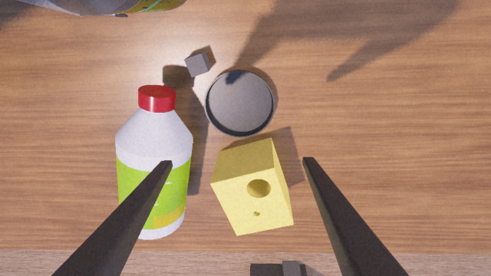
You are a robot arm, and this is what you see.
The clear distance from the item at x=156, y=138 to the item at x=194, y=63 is 1.9cm.
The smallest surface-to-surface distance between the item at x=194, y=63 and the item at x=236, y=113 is 0.9cm.
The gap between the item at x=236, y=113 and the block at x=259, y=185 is 1.3cm.
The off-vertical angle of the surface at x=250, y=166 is 0°.
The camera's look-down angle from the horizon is 61°.
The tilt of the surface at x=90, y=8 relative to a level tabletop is 58°.
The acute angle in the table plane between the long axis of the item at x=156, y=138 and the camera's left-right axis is 78°.
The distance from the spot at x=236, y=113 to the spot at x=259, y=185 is 7.5cm.
